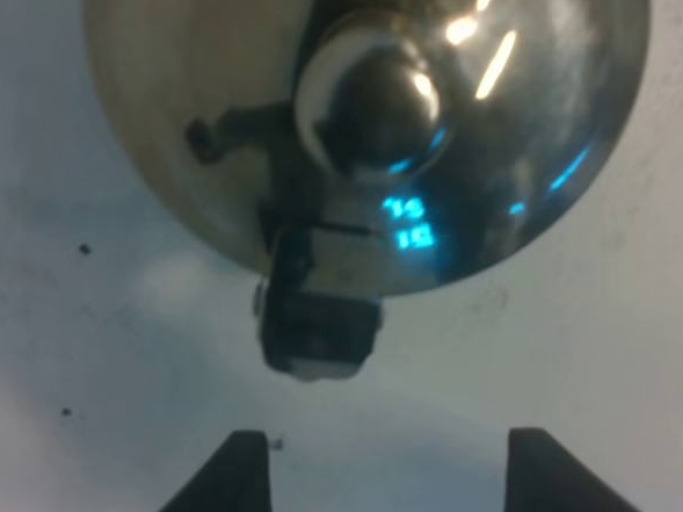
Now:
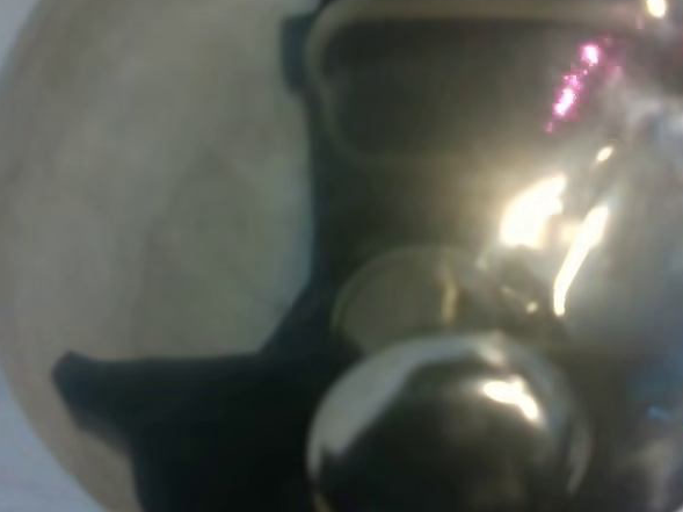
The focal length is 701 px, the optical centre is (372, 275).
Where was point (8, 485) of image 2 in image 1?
[27, 273]
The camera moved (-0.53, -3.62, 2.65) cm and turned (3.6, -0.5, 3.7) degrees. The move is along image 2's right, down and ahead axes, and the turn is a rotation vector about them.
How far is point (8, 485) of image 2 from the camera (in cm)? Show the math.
Match in image 1: (27, 273)
Lens distortion: small
With the camera's turn undone = (27, 273) rotated by (-3.6, 0.5, -3.7) degrees = (36, 339)
Disparity in y = 339 - 485 = -146 px
Pixels from centre = 339 - 275 = 64 px
Depth = (focal length × move down - pixels from centre × move ahead) / disparity = (701 × (-3.62) - 64 × 2.65) / (-146) = (-2537.62 - 169.6) / (-146) = -2707.22 / (-146) = 18.5 cm
